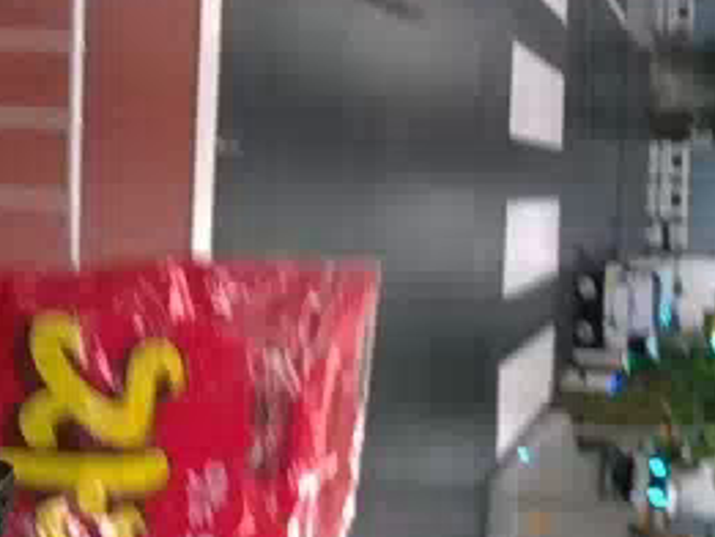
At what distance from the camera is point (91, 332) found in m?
0.310

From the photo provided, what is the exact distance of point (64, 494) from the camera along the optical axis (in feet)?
0.969

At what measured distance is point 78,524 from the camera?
0.966 ft

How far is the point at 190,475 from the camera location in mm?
307

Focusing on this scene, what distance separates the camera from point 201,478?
30.8 cm

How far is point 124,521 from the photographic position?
0.978 feet

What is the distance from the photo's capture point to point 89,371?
306 mm

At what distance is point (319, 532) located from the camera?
0.328 m

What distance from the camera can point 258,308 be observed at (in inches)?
12.97
